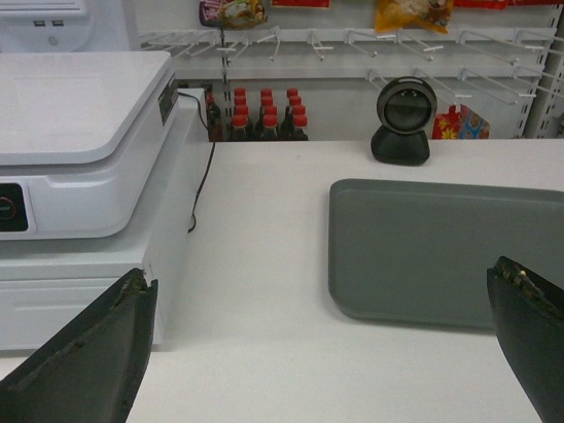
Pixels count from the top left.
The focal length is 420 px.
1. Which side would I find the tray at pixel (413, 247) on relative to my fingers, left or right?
right
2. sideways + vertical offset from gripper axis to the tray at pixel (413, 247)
right 14.6 centimeters, down 24.1 centimeters
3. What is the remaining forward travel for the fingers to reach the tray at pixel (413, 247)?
30.5 centimeters
